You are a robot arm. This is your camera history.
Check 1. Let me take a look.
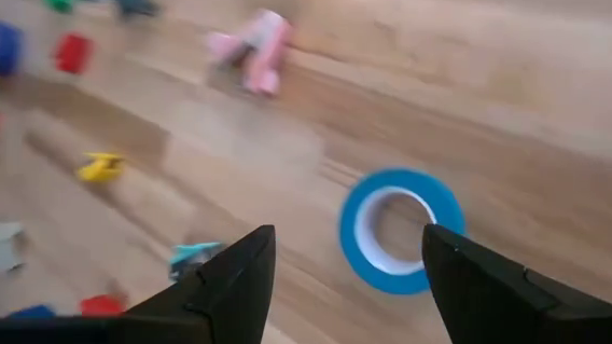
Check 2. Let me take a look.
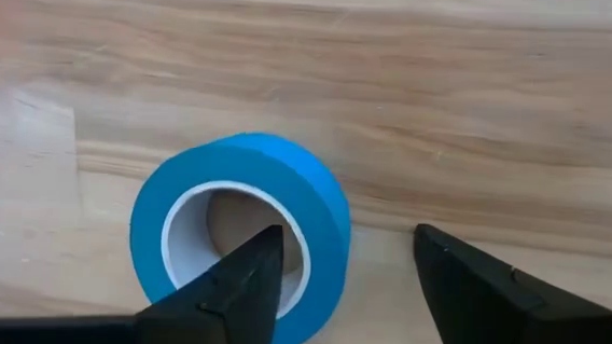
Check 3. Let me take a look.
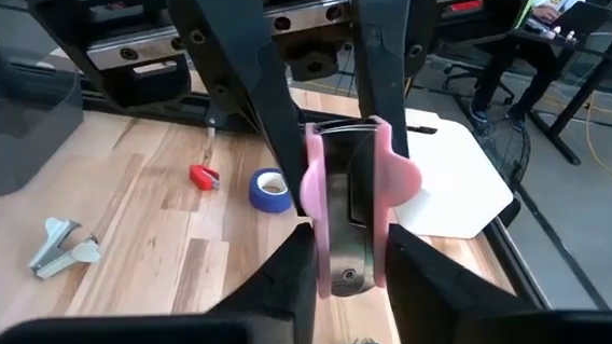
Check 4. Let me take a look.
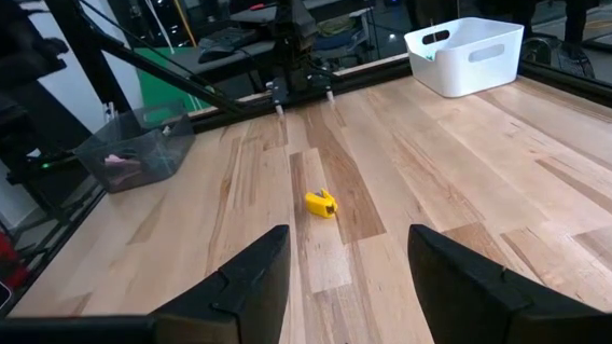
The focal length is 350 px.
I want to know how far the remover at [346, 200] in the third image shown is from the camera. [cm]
9.6

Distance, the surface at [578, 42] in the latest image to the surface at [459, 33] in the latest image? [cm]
285.2

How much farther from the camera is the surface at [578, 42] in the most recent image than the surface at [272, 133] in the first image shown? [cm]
245.0

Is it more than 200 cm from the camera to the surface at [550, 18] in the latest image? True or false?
true

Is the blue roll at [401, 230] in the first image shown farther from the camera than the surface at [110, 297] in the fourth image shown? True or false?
false

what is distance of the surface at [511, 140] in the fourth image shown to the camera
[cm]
40.8

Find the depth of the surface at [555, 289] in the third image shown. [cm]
154.0

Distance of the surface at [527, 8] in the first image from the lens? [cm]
16.5

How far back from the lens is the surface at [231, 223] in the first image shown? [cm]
25.2

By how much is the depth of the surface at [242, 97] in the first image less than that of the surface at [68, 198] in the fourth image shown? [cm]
274.1

